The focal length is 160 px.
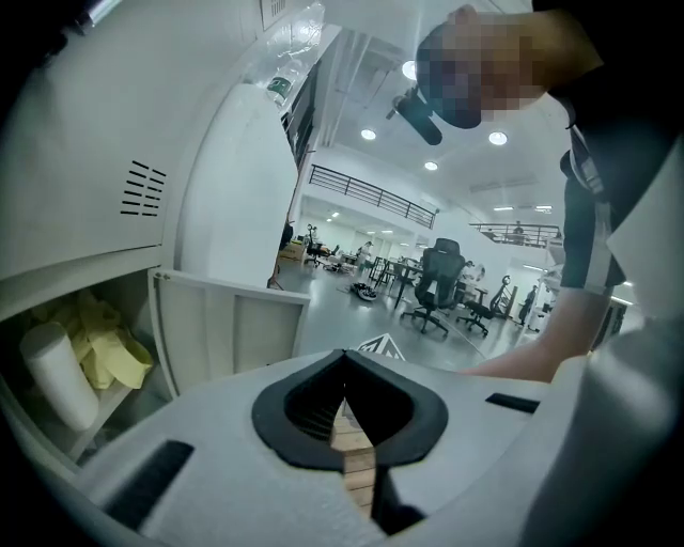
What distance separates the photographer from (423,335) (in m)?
1.926

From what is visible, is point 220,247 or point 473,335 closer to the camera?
point 220,247

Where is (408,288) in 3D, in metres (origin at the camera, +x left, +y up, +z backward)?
(-1.430, -0.366, -3.302)

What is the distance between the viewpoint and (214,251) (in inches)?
9.70

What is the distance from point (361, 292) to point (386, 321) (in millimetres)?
719

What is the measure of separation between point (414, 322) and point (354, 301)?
0.973 m

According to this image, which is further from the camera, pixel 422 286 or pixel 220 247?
pixel 422 286

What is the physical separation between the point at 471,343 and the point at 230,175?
3136 millimetres

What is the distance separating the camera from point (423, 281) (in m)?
1.925

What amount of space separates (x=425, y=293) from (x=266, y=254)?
1911 mm

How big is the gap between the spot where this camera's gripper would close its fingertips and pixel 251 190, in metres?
0.376

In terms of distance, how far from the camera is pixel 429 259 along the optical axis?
1848 mm

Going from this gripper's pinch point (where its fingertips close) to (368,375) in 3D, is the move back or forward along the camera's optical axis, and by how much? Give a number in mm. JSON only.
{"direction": "back", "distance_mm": 32}

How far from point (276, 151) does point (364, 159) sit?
5.663 metres

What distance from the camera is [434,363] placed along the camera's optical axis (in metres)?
1.410

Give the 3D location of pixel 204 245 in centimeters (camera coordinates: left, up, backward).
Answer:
(23.5, 4.6, -22.5)

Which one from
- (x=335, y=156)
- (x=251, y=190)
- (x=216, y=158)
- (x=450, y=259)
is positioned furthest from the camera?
(x=335, y=156)

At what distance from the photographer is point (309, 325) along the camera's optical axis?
1543 mm

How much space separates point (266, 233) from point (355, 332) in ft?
4.720

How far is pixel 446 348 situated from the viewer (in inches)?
67.97

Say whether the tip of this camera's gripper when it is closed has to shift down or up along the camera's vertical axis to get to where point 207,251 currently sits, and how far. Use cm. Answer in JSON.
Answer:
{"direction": "up", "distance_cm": 8.9}

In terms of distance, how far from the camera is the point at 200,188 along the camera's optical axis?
0.644ft

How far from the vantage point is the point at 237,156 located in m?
0.218

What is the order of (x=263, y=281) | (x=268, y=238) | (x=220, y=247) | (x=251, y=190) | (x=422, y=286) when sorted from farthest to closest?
(x=422, y=286) → (x=263, y=281) → (x=268, y=238) → (x=251, y=190) → (x=220, y=247)

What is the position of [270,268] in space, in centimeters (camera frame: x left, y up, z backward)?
(31.7, 1.5, -68.1)

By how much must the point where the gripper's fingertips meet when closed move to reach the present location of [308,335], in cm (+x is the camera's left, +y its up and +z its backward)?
(31.5, -52.8, -127.6)

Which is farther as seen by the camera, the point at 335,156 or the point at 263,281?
the point at 335,156
